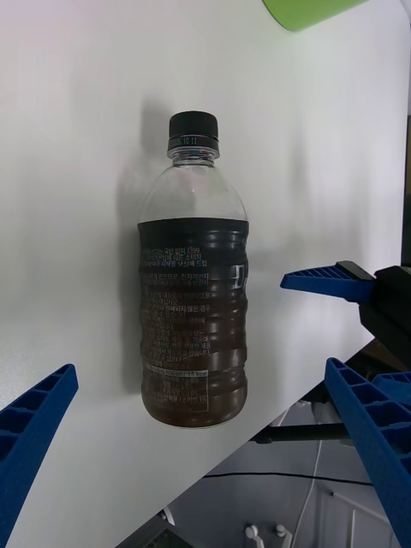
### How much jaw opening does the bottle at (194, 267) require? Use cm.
Somewhere near 6.4 cm.

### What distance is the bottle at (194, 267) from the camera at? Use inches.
Estimated at 7.2 in.

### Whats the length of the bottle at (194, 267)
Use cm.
close to 18.2 cm

